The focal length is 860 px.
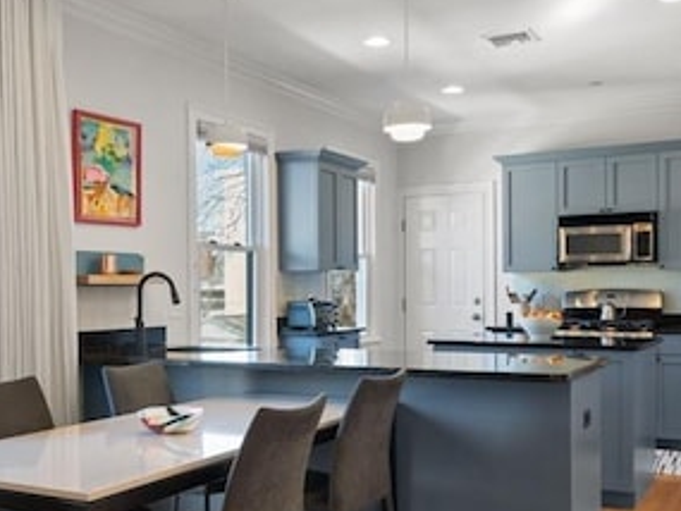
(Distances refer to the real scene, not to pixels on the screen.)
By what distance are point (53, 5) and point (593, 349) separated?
136 inches

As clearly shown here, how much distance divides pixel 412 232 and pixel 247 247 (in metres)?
2.67

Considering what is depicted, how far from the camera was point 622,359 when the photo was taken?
4.91 metres

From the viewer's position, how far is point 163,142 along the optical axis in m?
5.23

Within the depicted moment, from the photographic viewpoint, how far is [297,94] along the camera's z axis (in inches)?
263

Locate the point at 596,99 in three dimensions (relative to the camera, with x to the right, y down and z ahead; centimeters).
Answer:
(212, -130, 744)

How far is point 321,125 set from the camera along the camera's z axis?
711cm

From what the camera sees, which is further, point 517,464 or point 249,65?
point 249,65

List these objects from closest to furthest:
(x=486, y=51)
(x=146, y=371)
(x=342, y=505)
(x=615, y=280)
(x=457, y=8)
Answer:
(x=342, y=505) < (x=146, y=371) < (x=457, y=8) < (x=486, y=51) < (x=615, y=280)

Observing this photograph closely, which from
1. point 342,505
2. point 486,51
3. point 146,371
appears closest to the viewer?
point 342,505

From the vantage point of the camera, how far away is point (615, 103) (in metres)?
7.55

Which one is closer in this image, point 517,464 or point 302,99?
point 517,464

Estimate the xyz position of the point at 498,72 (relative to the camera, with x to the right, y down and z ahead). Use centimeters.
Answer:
(114, -133, 648)

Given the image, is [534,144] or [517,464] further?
[534,144]

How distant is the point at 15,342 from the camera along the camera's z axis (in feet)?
12.7

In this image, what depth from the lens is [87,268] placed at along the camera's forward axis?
14.9 ft

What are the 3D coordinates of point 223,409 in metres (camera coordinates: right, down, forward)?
(-0.47, 0.62, 3.38)

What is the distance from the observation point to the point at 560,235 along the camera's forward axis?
7427 millimetres

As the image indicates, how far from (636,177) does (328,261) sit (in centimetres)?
265

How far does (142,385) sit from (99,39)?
2.12 meters

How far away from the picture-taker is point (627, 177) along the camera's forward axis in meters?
7.21

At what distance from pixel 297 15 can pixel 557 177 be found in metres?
3.29

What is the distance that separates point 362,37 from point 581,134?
3046 millimetres
